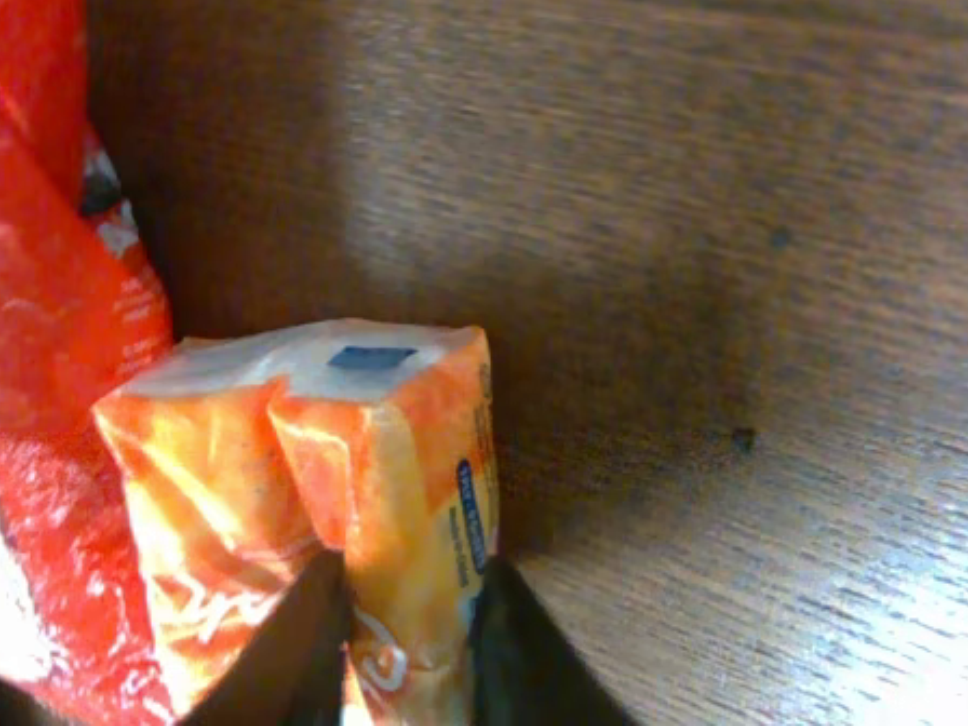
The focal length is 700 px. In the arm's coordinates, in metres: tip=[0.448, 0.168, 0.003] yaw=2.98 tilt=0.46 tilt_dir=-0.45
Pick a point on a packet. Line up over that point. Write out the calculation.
Packet: at (297, 435)
Where the gripper would land: (407, 592)
Gap right in the image ≈ -0.008 m
Gap up in the image ≈ 0.027 m
Image right, in the arm's axes = (cos(yaw), sin(yaw)) = (cos(2.98), sin(2.98)) = (-0.987, 0.161)
Image up, in the arm's axes = (-sin(yaw), cos(yaw)) = (-0.161, -0.987)
Move = gap right × image right + gap up × image up = -0.008 × (-0.987, 0.161) + 0.027 × (-0.161, -0.987) = (0.004, -0.028) m
New position = tip + move = (0.448, 0.168) + (0.004, -0.028) = (0.452, 0.140) m
Length of the move = √(0.004² + (-0.028)²) = 0.028 m
Lined up already (within 0.02 m)? 0.028 ≥ 0.02, so no
